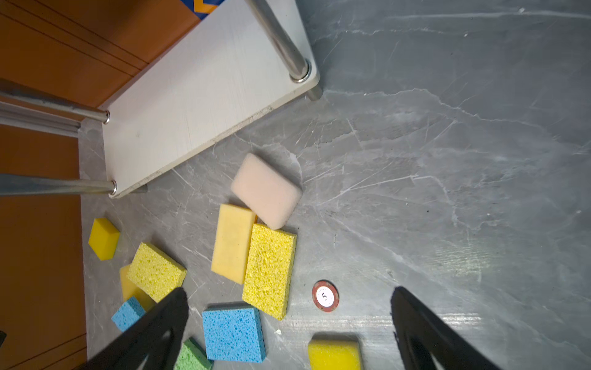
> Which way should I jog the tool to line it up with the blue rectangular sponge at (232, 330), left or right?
left
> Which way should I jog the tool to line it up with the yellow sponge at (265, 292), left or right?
left
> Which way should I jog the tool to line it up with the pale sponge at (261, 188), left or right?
left
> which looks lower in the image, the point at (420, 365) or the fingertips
the point at (420, 365)
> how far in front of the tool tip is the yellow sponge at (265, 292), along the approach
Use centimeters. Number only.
15.8
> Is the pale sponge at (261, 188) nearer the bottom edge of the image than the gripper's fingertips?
no
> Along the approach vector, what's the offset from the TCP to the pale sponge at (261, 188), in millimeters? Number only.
231
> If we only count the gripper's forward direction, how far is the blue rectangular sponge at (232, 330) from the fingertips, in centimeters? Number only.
14.6
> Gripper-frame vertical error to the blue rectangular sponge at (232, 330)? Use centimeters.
down 28.7
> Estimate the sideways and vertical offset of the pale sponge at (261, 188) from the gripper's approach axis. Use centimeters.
left 4.0, down 7.5
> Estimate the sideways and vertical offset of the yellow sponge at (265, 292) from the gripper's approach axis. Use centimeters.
left 3.4, down 21.2
